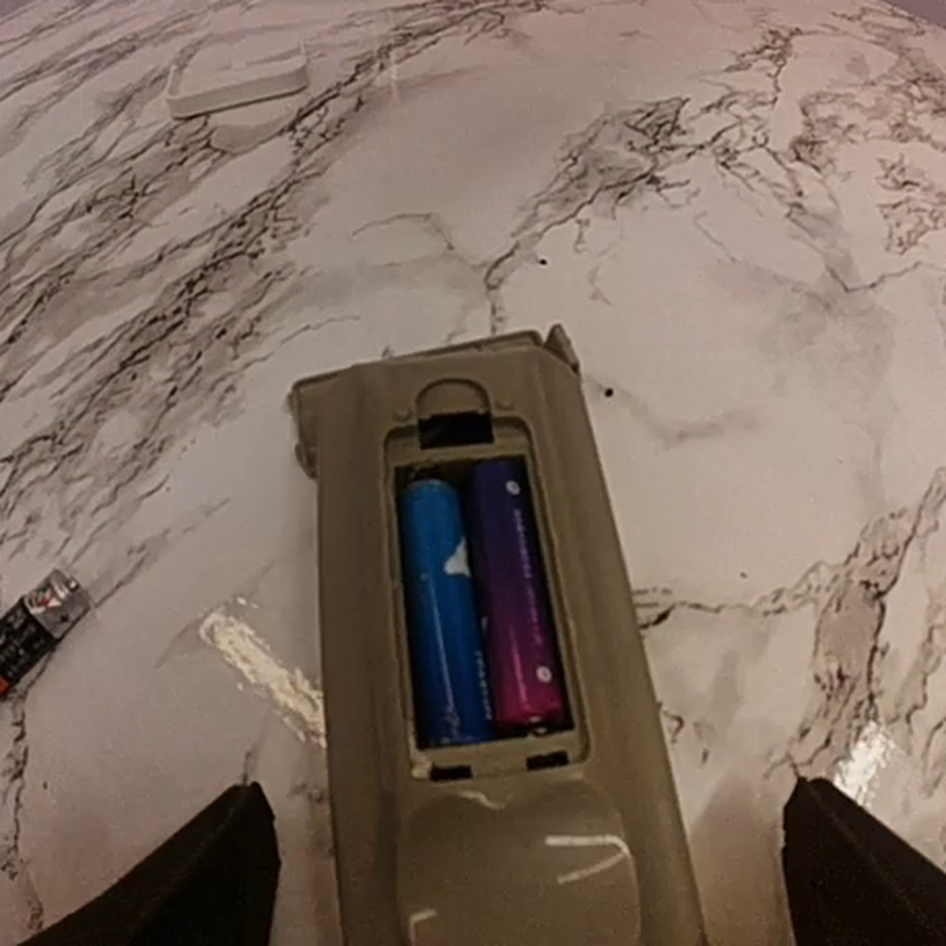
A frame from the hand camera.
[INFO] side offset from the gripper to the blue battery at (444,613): Left by 1.2 centimetres.
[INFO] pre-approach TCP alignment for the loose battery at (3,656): Left by 9.6 centimetres and up by 1.4 centimetres.
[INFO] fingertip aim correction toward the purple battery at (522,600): Left by 0.1 centimetres and up by 2.9 centimetres.
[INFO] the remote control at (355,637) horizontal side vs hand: Left.
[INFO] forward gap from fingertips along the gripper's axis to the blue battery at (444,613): 1.7 centimetres.
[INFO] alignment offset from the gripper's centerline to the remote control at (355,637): Left by 2.5 centimetres and up by 2.5 centimetres.
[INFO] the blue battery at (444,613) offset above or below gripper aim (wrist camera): Up by 2.8 centimetres.
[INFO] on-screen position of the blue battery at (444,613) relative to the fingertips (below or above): Above.
